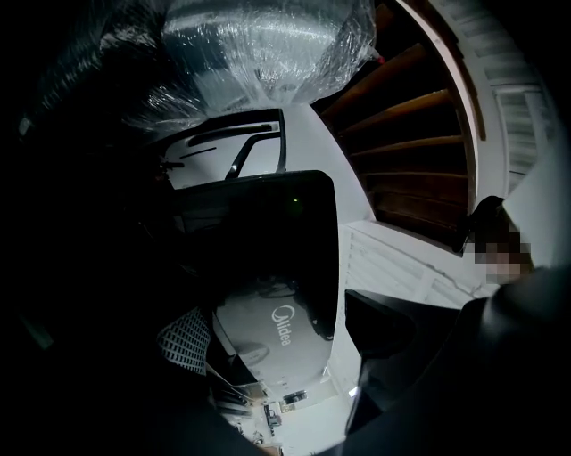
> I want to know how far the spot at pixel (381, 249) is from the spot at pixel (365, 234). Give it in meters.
0.39
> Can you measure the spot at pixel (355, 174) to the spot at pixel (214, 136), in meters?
1.56
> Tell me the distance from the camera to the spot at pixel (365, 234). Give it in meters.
1.95
